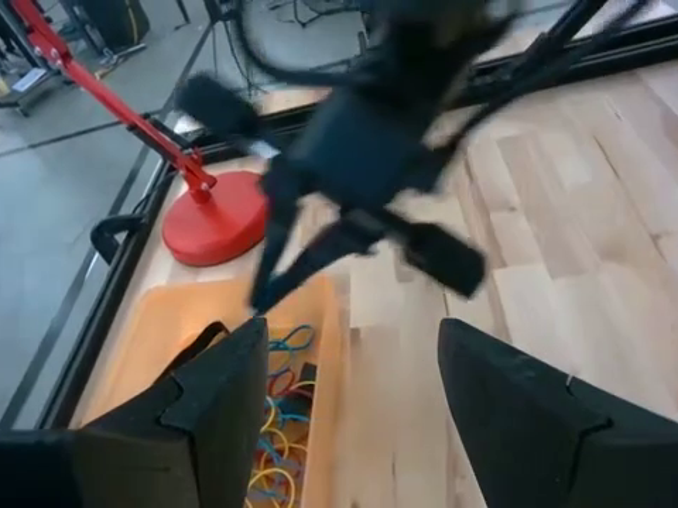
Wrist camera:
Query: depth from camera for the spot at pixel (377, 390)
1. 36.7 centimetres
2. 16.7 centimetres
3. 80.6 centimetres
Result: 1
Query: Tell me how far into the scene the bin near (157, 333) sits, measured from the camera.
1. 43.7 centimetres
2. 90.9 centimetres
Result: 1
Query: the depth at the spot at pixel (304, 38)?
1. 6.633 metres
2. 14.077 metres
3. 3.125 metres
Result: 3
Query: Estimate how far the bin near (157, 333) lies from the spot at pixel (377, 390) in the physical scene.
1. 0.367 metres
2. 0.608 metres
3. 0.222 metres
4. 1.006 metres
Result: 3
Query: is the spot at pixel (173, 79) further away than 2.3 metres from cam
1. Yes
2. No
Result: 1
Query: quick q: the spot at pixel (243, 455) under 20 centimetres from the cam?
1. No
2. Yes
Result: 2
